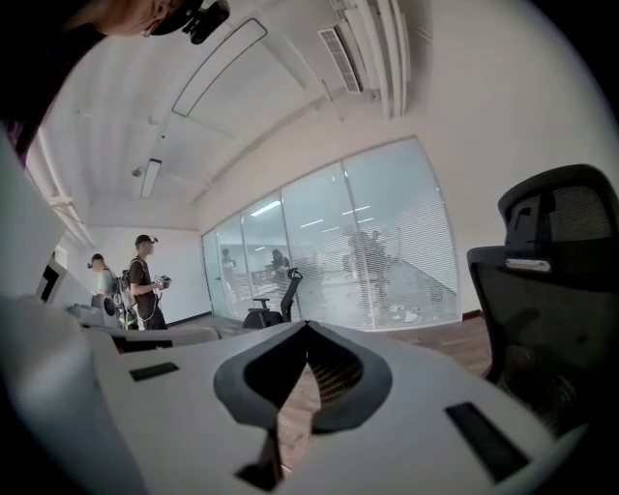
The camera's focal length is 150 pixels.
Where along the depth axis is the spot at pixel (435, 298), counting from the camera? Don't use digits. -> One hundred thirty-nine centimetres.
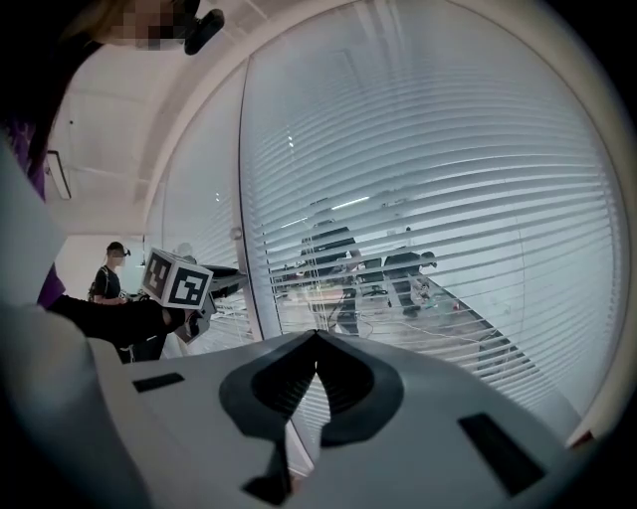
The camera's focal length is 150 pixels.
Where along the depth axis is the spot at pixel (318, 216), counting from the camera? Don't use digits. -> Twenty-nine centimetres.
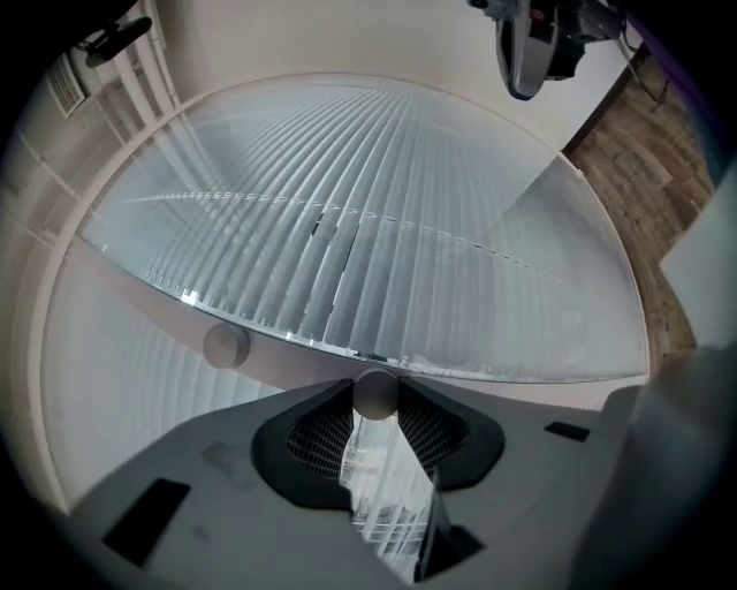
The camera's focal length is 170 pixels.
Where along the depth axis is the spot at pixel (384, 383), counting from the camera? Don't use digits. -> Ten centimetres.
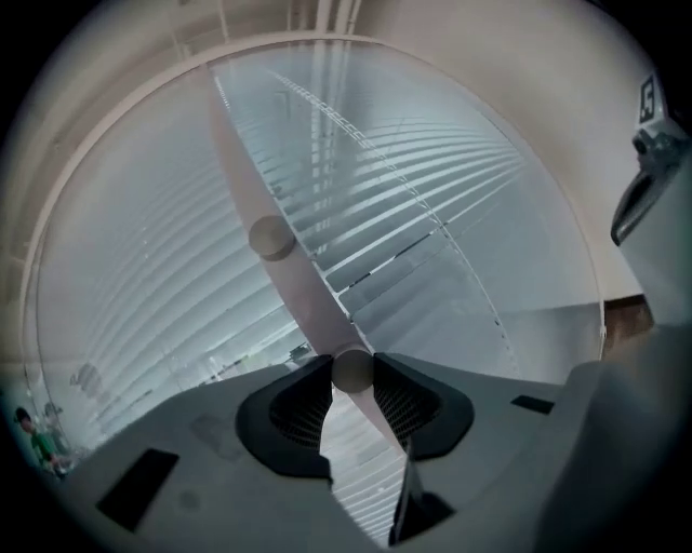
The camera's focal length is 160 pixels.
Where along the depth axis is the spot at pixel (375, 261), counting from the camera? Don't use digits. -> Sixteen centimetres.
